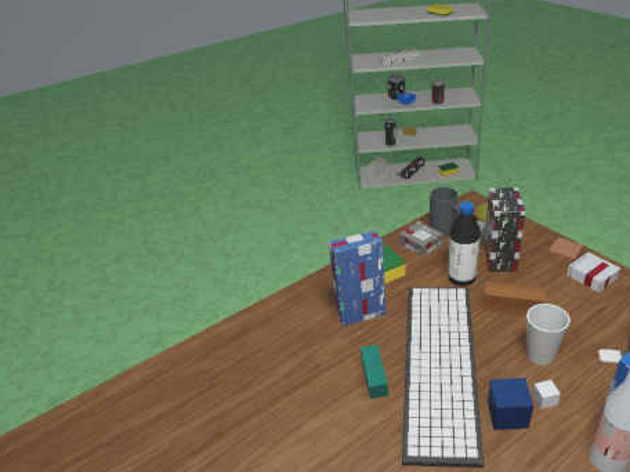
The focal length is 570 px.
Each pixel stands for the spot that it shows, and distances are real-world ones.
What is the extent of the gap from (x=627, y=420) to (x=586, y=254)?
55.6 centimetres

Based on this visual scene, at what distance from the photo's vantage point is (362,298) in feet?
3.736

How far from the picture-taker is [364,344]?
1.118m

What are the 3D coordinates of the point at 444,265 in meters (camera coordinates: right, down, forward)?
(0.299, 0.068, 1.293)

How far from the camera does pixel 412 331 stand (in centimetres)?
110.6

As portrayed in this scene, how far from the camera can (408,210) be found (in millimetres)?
2817

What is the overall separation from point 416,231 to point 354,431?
56.7cm

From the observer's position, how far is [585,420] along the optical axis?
2.964ft

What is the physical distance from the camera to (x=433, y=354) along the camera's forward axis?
1051 millimetres

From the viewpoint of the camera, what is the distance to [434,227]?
1.386 meters

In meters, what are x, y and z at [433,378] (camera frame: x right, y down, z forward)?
(0.213, 0.259, 1.001)

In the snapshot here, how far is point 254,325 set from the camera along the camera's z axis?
1.202 m
